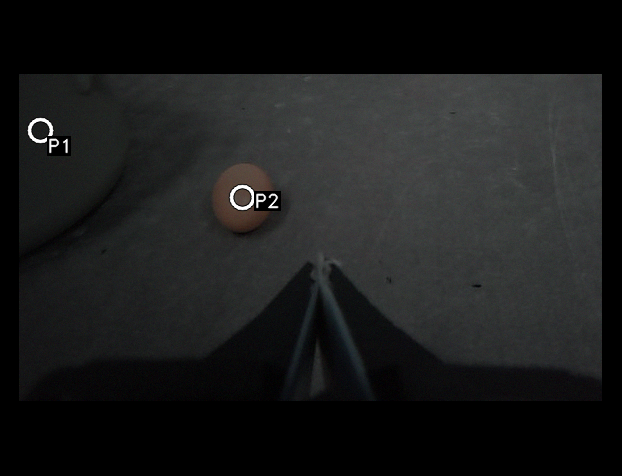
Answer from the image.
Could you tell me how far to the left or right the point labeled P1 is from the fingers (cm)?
Left 17.3 centimetres.

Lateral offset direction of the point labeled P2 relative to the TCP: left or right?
Left.

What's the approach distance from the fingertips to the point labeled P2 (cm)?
17.5 centimetres.

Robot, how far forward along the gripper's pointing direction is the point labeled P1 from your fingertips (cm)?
16.4 centimetres.

